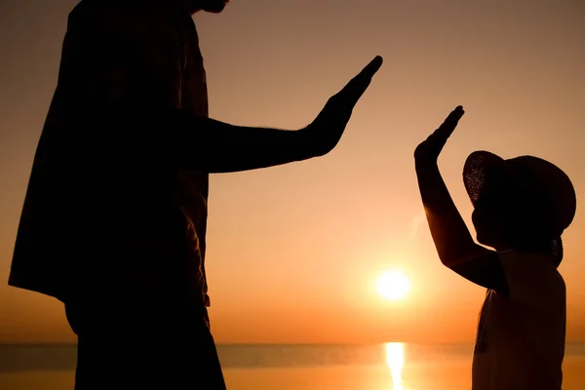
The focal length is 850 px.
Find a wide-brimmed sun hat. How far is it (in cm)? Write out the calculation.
Pixel: (531, 187)
Edges: (469, 155), (574, 214)
Apparent size = sqrt((574 - 469)**2 + (214 - 155)**2) = 120 px
Actual size ~ 24.0 cm
Distance = focal length * actual size / apparent size = 850 * 24.0 / 120 = 170.0 cm
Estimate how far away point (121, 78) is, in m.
1.103
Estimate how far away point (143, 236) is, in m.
1.125
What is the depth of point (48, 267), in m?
1.142
